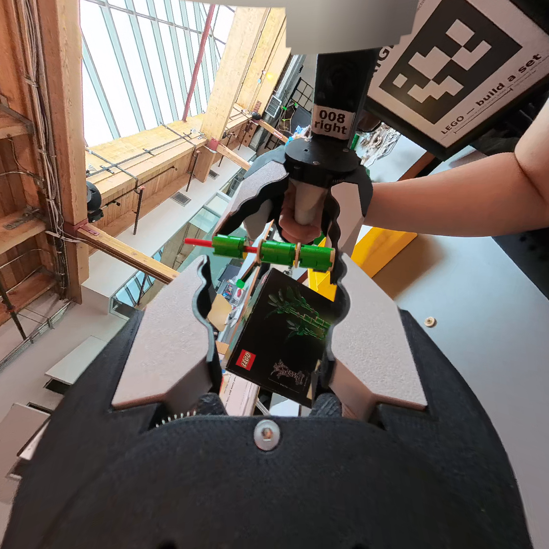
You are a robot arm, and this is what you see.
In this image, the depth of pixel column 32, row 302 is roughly 3.79 m.
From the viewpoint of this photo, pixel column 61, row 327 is 3.86 m away.
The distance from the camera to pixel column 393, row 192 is 0.30 m.
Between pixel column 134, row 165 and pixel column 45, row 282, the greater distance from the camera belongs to pixel column 134, row 165.
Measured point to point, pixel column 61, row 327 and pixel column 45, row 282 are 0.80 m apart.
